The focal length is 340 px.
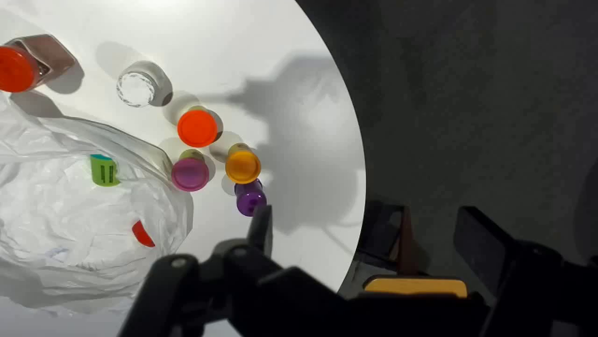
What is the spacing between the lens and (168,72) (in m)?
0.47

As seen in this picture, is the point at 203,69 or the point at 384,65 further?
the point at 384,65

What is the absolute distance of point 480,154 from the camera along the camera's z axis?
58.02 inches

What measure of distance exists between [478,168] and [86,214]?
1477 millimetres

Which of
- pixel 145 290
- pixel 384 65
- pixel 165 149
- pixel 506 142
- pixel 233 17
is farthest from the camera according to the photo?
pixel 506 142

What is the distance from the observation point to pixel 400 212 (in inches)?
60.02

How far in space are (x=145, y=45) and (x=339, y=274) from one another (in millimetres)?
530

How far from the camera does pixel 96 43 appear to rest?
0.43 meters

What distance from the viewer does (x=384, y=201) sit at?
1.49 meters

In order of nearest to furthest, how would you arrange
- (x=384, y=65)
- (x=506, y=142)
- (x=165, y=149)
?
(x=165, y=149), (x=384, y=65), (x=506, y=142)

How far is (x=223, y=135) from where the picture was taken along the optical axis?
520mm

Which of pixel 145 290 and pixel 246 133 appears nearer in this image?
pixel 145 290

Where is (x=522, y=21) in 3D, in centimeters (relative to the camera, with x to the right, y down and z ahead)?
(81.9, -55.0, 127.2)

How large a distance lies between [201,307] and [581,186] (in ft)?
6.90

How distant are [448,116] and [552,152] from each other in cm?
58.9

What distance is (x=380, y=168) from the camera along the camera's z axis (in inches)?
55.67

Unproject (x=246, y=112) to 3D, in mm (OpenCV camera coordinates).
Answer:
(-82, -87, 512)

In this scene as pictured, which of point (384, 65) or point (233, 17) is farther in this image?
point (384, 65)

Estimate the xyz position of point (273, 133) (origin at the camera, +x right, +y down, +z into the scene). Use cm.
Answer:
(-4.4, -5.7, 53.5)

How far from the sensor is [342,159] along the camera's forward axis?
0.58 meters

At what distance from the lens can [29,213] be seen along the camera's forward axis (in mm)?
491

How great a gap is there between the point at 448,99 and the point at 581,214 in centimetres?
108.5

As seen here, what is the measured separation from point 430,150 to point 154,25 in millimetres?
1222
